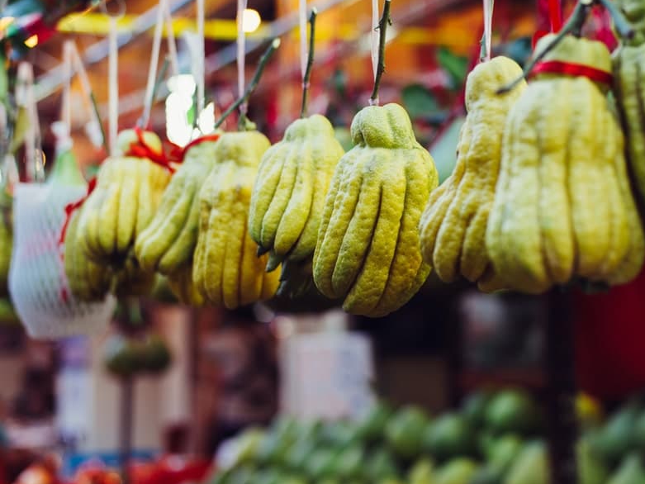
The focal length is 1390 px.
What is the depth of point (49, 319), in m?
1.50
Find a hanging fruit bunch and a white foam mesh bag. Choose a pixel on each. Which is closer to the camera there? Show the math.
Hanging fruit bunch: pixel (375, 211), depth ≈ 104.2 cm
White foam mesh bag: pixel (47, 267), depth ≈ 148.2 cm
Compare the depths: 104.2 < 148.2
Closer to the camera: hanging fruit bunch
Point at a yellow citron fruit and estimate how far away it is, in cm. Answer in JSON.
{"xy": [566, 182], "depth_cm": 91.2}
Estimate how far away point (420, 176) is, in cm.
105.9
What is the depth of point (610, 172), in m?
0.92
